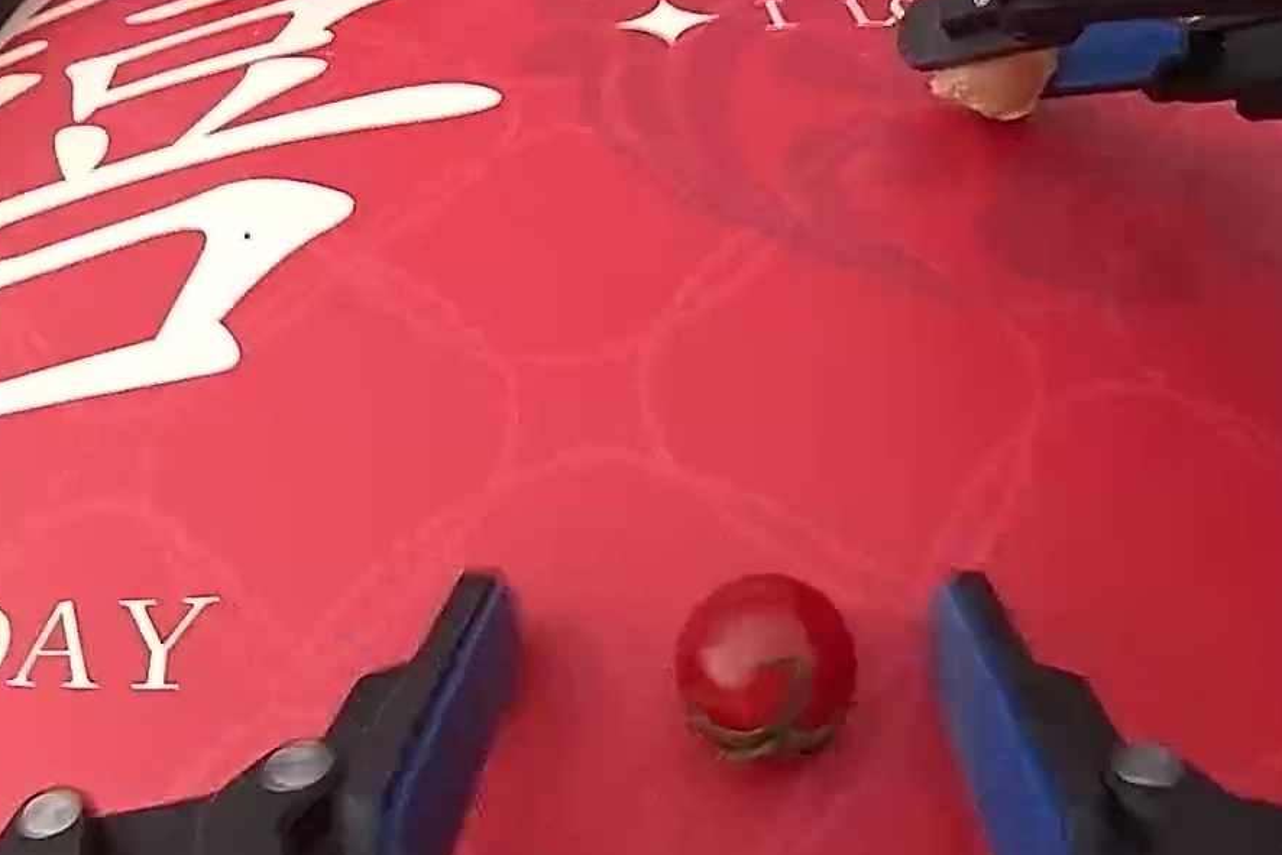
Input: Making a collage where they overlap and the real depth order is kept, which of the walnut at <988, 87> or the small red tomato at <764, 669> goes in front?
(A) the small red tomato
(B) the walnut
Output: A
Input: To make space for a caption beside the walnut at <988, 87>, away from the small red tomato at <764, 669>, should the image be padded on the left or right edge?
(A) right
(B) left
Output: A
Input: If a sideways scanning beam hits the small red tomato at <764, 669> after the walnut at <988, 87>, is it travelling toward the left or right?
(A) right
(B) left
Output: B
Input: If a torch held at the camera lights two identical objects, which ends up lit more strongly, the walnut at <988, 87> or the small red tomato at <764, 669>?
(A) the small red tomato
(B) the walnut
Output: A
